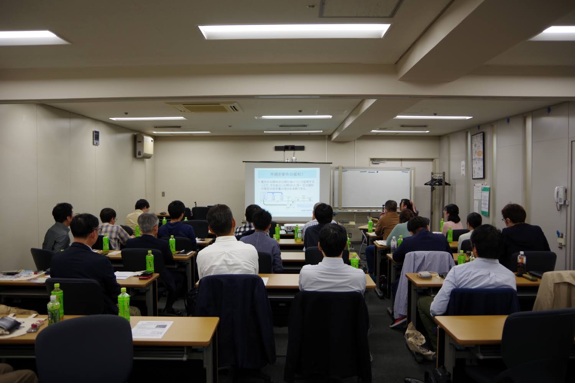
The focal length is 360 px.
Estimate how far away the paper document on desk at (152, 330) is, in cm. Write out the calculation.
Edges: (131, 328), (170, 327)
True size: about 22.6 cm
Apparent size = sqrt((170 - 131)^2 + (328 - 327)^2) = 39 px
Distance from the camera = focal length * true size / apparent size = 360 * 22.6 / 39 = 208.6 cm
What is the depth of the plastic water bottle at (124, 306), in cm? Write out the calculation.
Edges: (123, 287), (124, 318)
True size: about 19.5 cm
Apparent size = sqrt((124 - 123)^2 + (318 - 287)^2) = 31 px
Distance from the camera = focal length * true size / apparent size = 360 * 19.5 / 31 = 226.5 cm
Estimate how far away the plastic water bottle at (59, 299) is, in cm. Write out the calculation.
Edges: (54, 283), (61, 319)
True size: about 22.6 cm
Apparent size = sqrt((61 - 54)^2 + (319 - 283)^2) = 37 px
Distance from the camera = focal length * true size / apparent size = 360 * 22.6 / 37 = 219.9 cm
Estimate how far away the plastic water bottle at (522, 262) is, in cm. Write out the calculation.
Edges: (521, 251), (521, 274)
True size: about 21.0 cm
Apparent size = 274 - 251 = 23 px
Distance from the camera = focal length * true size / apparent size = 360 * 21.0 / 23 = 328.7 cm
